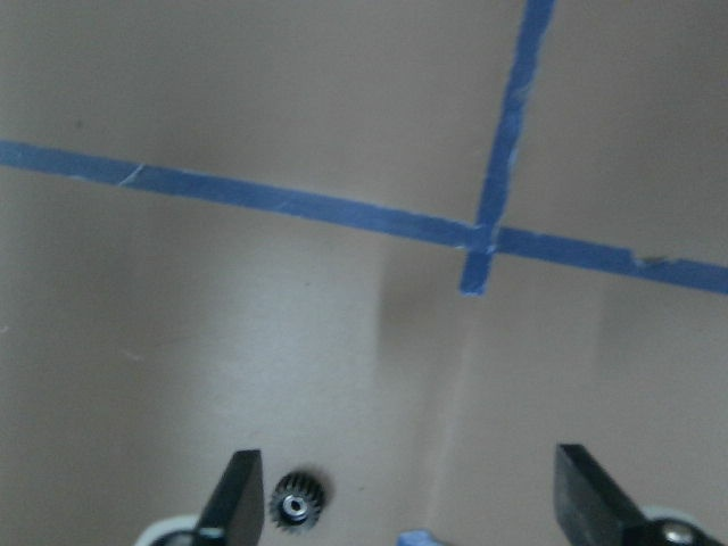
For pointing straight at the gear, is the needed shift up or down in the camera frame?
Down

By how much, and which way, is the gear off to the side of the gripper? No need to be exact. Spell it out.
Left four centimetres

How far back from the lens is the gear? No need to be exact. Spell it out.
Twenty-two centimetres

